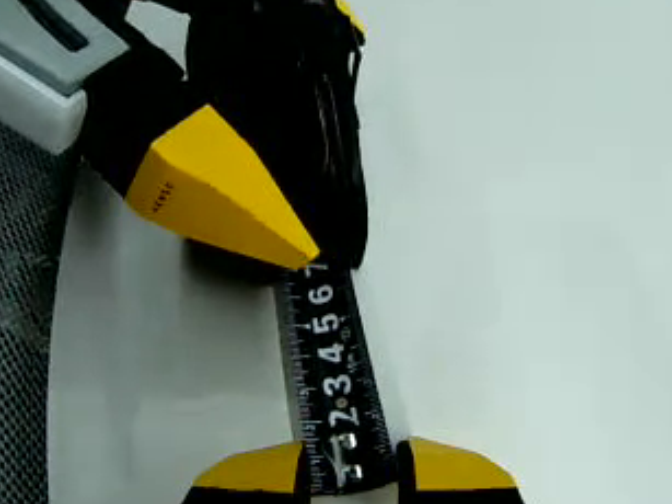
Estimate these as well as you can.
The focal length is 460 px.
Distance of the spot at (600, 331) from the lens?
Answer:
The spot at (600, 331) sits about 13.7 cm away.
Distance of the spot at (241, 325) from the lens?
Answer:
The spot at (241, 325) sits about 15.6 cm away.
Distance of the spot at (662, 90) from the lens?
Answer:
The spot at (662, 90) sits about 18.1 cm away.
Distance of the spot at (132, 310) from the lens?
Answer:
The spot at (132, 310) sits about 16.2 cm away.
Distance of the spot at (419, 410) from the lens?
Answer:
The spot at (419, 410) sits about 13.5 cm away.
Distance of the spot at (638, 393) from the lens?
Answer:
The spot at (638, 393) sits about 12.5 cm away.
